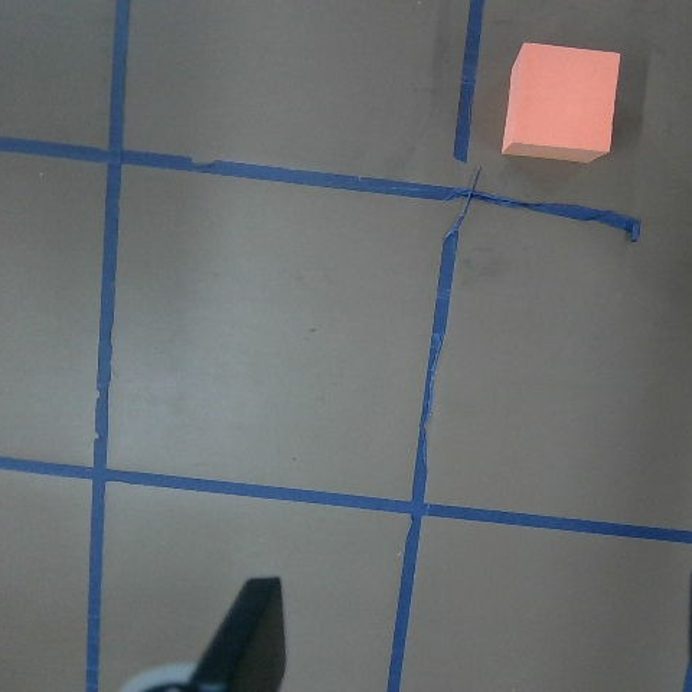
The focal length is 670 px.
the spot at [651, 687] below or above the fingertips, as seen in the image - below
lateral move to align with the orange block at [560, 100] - right: 6.4 cm
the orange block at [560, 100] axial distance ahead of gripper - 27.5 cm
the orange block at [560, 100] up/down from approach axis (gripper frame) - up: 18.4 cm
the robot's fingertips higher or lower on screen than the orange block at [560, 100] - lower
